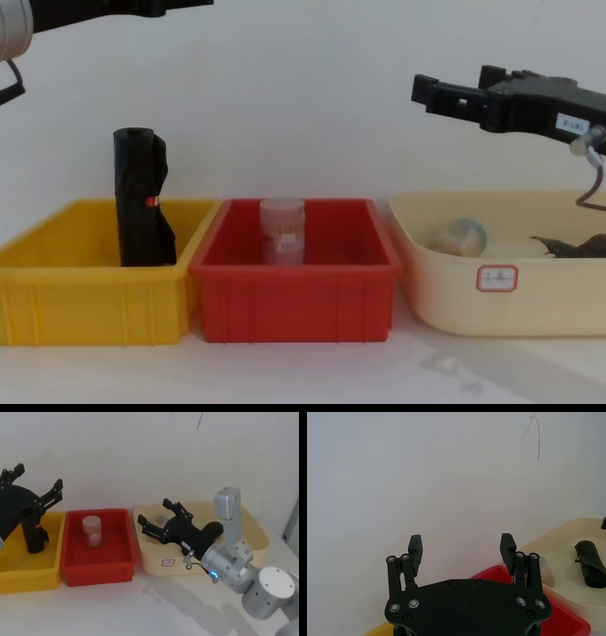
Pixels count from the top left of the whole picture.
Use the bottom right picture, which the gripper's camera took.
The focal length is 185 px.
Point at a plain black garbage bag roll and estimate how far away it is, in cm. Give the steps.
Pixel: (589, 563)
Edges: (581, 569), (601, 560)
Apparent size = √((601 − 581)² + (569 − 560)²) = 22 px
Physical size ≈ 5.7 cm
Distance = focal length × physical size ÷ apparent size = 185 × 5.7 ÷ 22 = 47.9 cm
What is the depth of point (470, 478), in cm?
42.4
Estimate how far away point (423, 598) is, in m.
0.119
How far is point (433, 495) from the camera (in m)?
0.385
